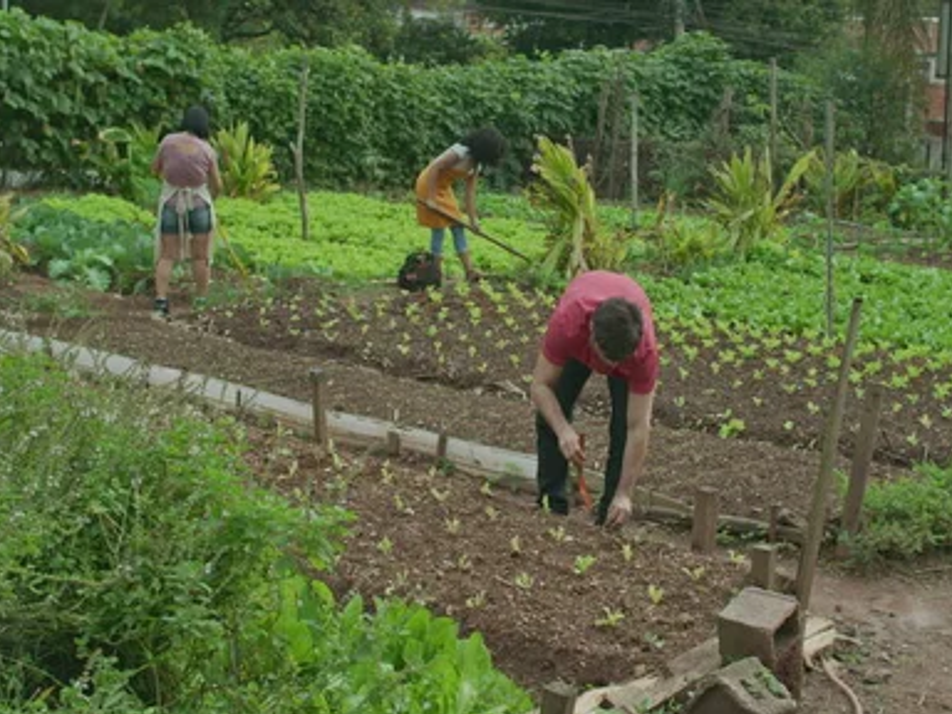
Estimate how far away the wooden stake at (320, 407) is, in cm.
845.3
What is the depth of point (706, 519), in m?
7.133
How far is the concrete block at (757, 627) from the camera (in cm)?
577.7
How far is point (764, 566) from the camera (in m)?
6.211
